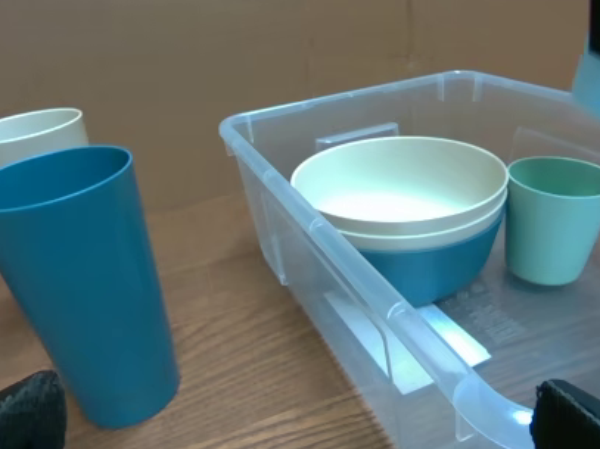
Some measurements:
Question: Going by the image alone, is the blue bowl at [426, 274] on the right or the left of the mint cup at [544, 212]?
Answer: left

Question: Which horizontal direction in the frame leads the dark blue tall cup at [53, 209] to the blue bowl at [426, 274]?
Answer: right

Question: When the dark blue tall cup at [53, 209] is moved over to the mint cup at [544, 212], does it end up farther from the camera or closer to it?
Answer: farther

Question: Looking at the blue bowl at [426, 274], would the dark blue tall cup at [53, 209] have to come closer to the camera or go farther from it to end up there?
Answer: farther

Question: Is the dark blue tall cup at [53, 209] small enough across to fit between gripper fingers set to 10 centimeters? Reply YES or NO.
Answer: YES

